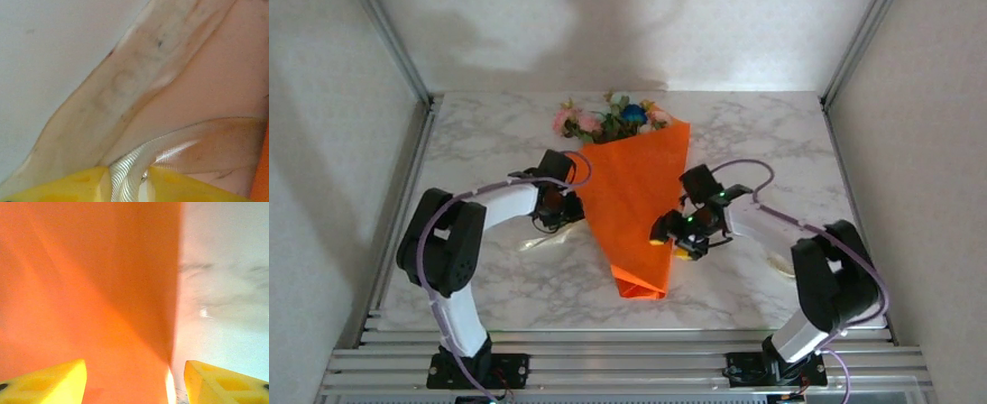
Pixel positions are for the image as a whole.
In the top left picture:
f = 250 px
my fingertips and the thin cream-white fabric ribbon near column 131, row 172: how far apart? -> Around 0.004 metres, I'd say.
